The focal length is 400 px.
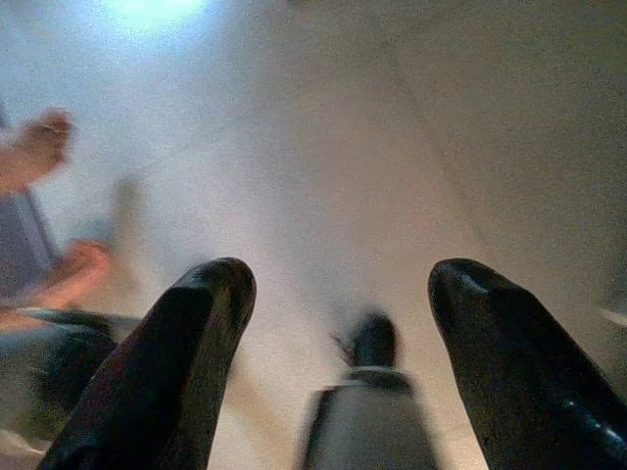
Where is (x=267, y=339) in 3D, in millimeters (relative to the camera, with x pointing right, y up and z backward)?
(-76, -182, -661)

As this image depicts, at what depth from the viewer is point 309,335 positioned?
25.50 inches

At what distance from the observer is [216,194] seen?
682 millimetres

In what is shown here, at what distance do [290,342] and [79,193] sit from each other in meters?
0.49

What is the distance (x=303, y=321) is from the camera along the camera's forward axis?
0.65m

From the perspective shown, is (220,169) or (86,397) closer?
(86,397)

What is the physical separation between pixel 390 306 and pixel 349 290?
69 millimetres

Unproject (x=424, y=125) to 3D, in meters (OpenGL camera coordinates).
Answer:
(0.171, 0.160, -0.613)

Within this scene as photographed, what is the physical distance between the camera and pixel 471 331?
78 mm

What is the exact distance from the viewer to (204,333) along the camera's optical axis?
66 millimetres

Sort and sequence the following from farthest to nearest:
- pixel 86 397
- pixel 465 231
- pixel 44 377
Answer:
pixel 465 231, pixel 44 377, pixel 86 397

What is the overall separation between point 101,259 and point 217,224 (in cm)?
21.2

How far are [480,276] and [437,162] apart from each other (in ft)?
1.82

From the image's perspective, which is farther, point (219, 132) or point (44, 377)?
point (219, 132)

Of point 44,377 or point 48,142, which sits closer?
point 44,377

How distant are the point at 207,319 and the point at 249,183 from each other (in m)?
0.61

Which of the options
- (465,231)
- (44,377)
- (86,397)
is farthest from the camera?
(465,231)

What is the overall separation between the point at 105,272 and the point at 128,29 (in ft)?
1.47

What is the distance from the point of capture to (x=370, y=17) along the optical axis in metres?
0.64

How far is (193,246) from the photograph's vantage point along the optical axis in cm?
68.9

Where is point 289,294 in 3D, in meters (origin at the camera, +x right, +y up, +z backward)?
(-0.040, -0.106, -0.655)

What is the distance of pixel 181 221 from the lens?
696 mm

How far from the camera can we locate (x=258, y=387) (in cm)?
66.2
